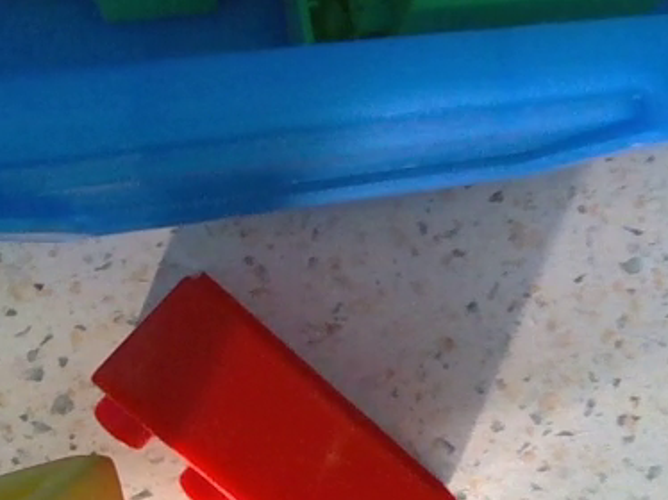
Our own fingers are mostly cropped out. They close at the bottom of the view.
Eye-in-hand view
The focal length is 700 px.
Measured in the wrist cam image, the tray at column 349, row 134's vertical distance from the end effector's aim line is 0.05 m up.
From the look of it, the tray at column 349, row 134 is 0.08 m from the camera.
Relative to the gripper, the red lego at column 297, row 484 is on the left.
